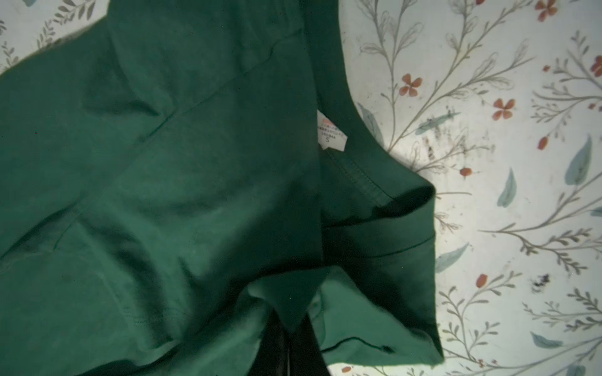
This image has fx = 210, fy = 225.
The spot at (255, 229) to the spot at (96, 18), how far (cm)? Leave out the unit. 16.5
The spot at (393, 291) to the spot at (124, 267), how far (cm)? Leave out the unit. 19.9
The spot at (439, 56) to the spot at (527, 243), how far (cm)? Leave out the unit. 14.3
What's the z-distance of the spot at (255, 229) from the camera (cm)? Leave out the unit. 14.8
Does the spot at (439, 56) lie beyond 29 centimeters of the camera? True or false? false
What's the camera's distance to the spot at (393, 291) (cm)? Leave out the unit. 15.8
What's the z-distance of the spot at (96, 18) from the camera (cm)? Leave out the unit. 13.7
